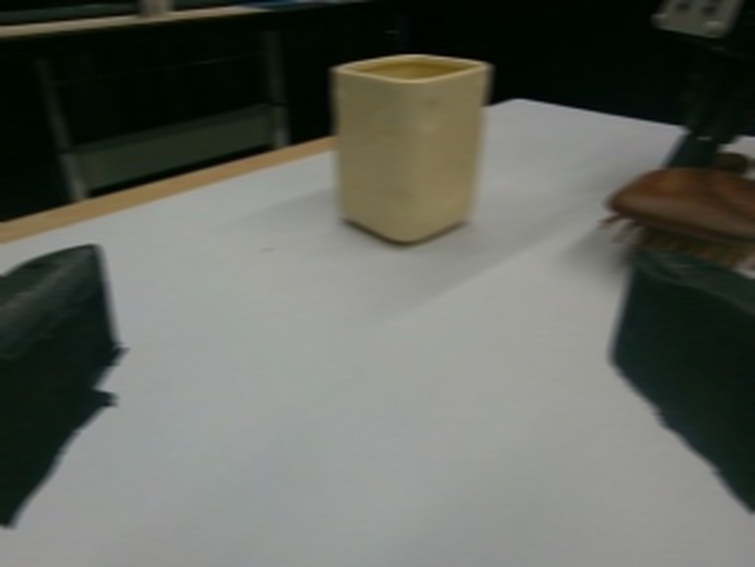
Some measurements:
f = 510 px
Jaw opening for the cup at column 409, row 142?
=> 3.8 inches
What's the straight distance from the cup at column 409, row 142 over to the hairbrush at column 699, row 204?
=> 6.8 inches
